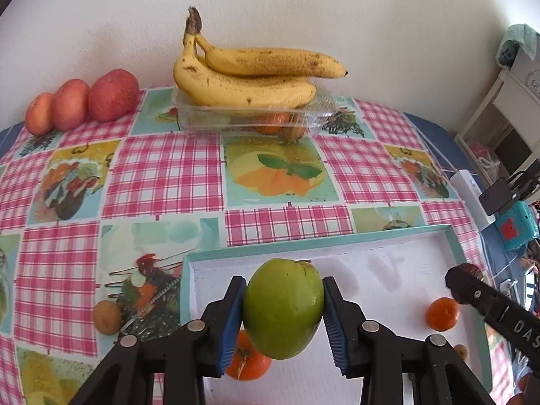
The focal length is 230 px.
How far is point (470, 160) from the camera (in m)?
0.432
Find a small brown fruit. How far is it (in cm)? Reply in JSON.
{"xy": [106, 317], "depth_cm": 12.1}
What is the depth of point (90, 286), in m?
0.143
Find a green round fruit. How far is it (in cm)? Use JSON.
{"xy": [284, 313], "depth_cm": 8.8}
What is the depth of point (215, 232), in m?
0.193
